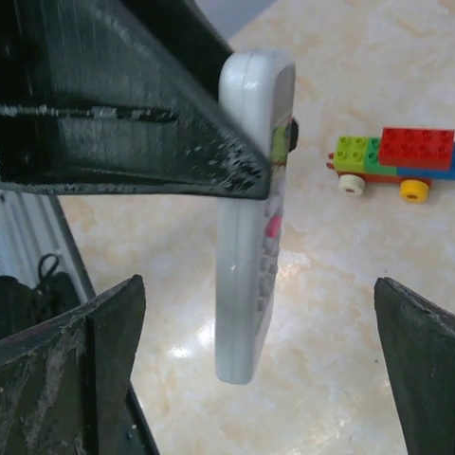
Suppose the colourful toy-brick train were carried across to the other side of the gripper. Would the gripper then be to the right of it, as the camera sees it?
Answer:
Yes.
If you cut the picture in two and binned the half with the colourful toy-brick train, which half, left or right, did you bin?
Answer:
Right.
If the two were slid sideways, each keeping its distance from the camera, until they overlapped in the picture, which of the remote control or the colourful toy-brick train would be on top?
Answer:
The remote control.
